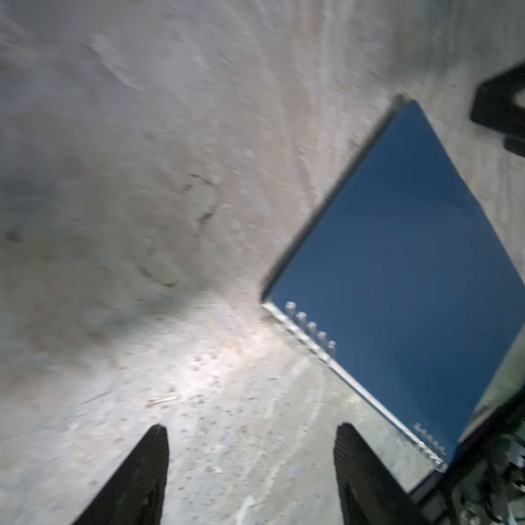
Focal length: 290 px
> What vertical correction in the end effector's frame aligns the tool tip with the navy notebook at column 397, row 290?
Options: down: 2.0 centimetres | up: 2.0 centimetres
down: 2.0 centimetres
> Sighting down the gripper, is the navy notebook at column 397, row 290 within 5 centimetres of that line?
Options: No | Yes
No
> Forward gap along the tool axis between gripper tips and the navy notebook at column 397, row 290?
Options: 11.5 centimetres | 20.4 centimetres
11.5 centimetres
